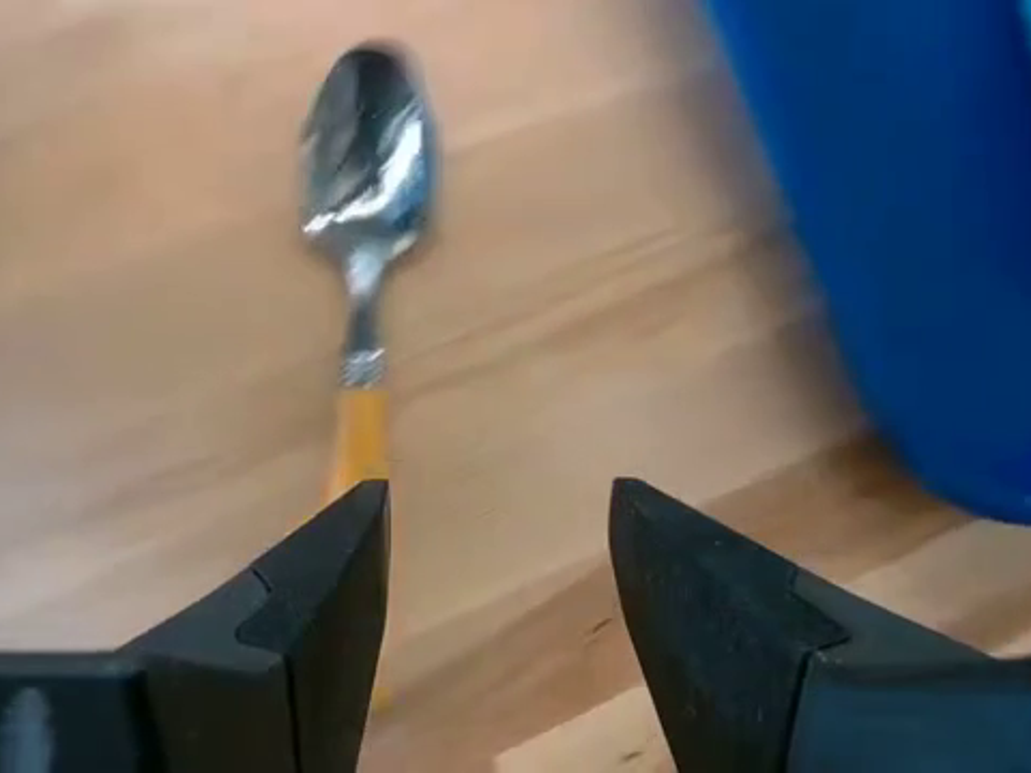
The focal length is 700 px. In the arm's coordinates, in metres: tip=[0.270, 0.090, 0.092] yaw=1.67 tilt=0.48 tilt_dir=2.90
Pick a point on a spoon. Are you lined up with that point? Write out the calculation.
Spoon: at (361, 280)
Going straight down, the gripper lands at: (419, 489)
Offset right in the picture ≈ -0.019 m
Offset up in the picture ≈ 0.063 m
Picture right, in the arm's axes = (cos(yaw), sin(yaw)) = (cos(1.67), sin(1.67)) = (-0.099, 0.995)
Picture up, in the arm's axes = (-sin(yaw), cos(yaw)) = (-0.995, -0.099)
Move = offset right · picture right + offset up · picture up = -0.019 · (-0.099, 0.995) + 0.063 · (-0.995, -0.099) = (-0.061, -0.025) m
New position = tip + move = (0.270, 0.090) + (-0.061, -0.025) = (0.209, 0.065) m
Distance to move = √((-0.061)² + (-0.025)²) = 0.066 m
Lined up (within 0.02 m)? 0.066 ≥ 0.02, so no
